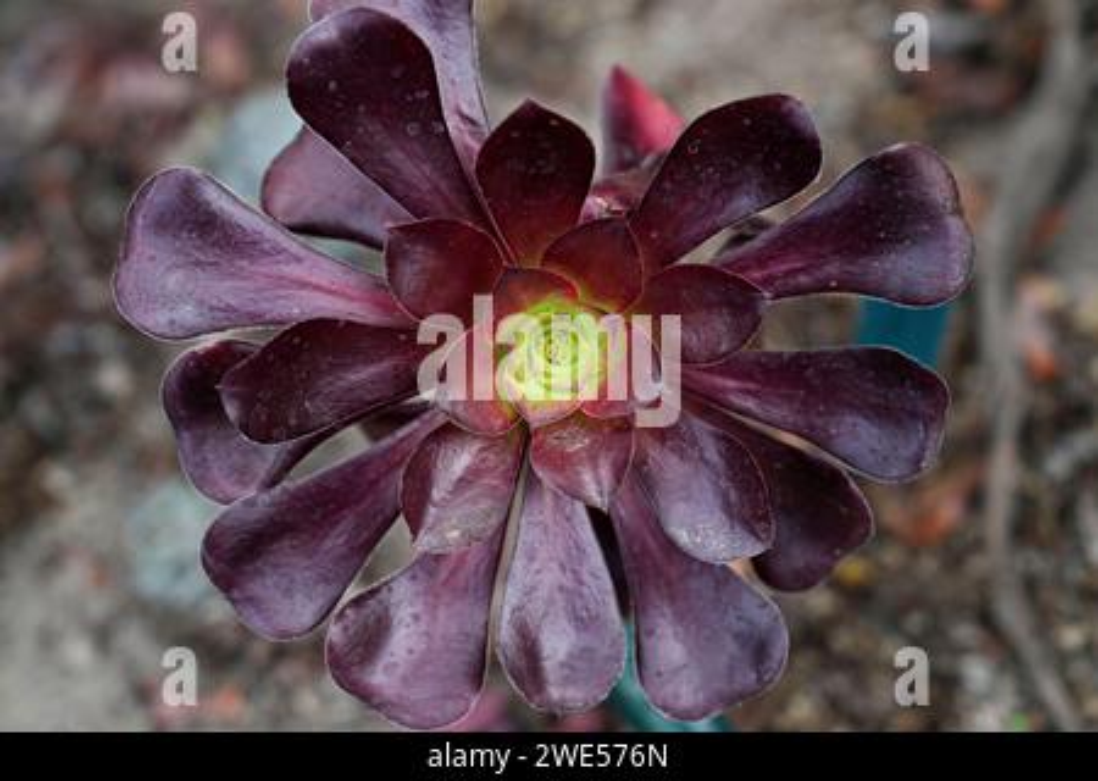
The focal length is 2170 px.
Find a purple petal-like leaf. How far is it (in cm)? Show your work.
Pixel: (230, 267)
Opposite edges: (125, 240), (406, 316)
Apparent size = sqrt((406 - 125)^2 + (316 - 240)^2) = 291 px
Actual size: about 6.0 cm
Depth = focal length * actual size / apparent size = 2170 * 6.0 / 291 = 44.7 cm
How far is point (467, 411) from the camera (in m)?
0.442
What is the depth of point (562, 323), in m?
0.453
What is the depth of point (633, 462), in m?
0.453
